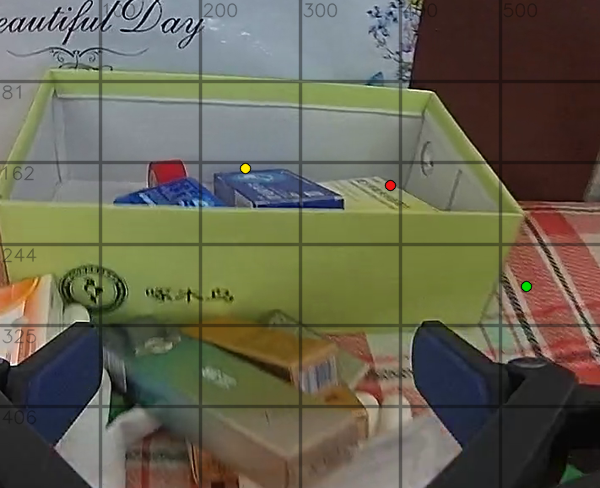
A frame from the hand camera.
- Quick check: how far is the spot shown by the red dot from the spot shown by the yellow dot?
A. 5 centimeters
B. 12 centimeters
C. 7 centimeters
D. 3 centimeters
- B
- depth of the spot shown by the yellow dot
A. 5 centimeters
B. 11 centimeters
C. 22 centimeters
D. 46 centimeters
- D
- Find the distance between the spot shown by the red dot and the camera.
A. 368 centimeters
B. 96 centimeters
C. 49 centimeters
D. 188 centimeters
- C
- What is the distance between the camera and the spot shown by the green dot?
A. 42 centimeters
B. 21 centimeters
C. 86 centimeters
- A
